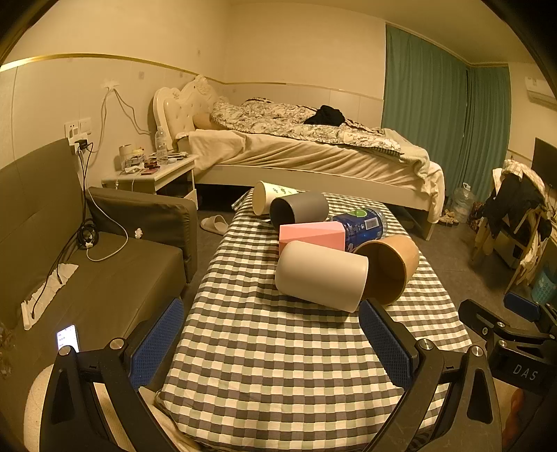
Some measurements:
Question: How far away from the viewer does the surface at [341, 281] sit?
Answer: roughly 0.22 m

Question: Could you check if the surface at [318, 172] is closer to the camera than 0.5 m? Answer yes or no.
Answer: no

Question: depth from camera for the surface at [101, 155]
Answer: roughly 0.79 m

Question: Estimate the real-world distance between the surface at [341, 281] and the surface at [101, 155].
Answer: roughly 1.20 m

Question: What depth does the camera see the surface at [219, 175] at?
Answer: roughly 1.32 m

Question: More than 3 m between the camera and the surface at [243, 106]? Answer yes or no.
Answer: no

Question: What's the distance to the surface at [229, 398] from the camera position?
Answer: roughly 0.15 m

